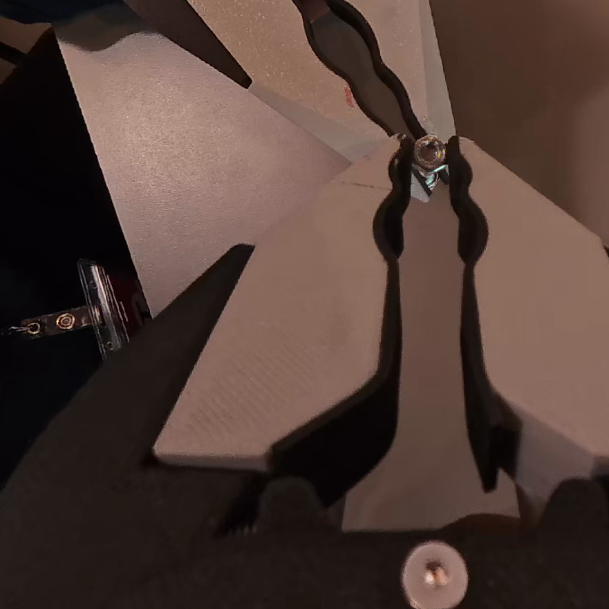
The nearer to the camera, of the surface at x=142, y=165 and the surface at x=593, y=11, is the surface at x=593, y=11.
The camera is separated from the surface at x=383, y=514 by 0.271 meters.
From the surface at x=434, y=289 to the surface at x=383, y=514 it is 0.102 meters.
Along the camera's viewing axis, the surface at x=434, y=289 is 0.254 meters out.
